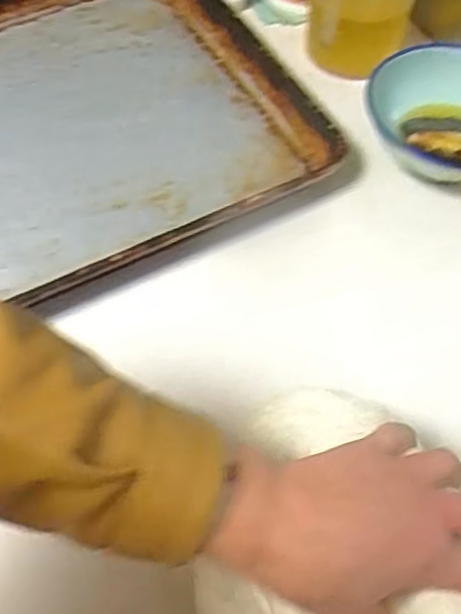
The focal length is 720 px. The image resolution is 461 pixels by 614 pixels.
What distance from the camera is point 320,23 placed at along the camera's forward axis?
729 mm

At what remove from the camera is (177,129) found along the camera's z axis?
0.73 m

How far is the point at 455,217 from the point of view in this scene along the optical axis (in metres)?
0.66

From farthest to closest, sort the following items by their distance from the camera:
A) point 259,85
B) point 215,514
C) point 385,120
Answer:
point 259,85 → point 385,120 → point 215,514

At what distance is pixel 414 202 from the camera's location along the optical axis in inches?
26.08

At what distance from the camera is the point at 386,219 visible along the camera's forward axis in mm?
656

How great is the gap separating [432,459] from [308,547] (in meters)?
0.10

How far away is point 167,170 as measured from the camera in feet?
2.30

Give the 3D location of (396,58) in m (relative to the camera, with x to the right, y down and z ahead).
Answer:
(0.156, -0.234, 0.685)

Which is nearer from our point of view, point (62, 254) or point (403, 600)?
point (403, 600)

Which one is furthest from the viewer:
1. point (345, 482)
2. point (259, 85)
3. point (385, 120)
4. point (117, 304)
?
point (259, 85)

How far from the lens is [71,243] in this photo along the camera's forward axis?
2.148ft

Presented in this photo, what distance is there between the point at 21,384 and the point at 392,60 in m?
0.54

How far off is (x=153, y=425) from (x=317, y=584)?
0.332 ft

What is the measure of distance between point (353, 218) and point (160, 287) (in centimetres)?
18.6

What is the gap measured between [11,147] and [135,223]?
165mm

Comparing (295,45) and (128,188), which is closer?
(128,188)

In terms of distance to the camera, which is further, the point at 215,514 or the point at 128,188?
the point at 128,188

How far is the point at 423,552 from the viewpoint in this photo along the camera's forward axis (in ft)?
1.08

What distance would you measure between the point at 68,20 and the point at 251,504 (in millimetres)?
680

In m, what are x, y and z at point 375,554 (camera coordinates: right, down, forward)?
(0.065, 0.111, 0.322)

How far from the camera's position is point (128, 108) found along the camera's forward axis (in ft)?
2.45

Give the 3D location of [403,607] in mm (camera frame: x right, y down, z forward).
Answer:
(83, 145, 348)
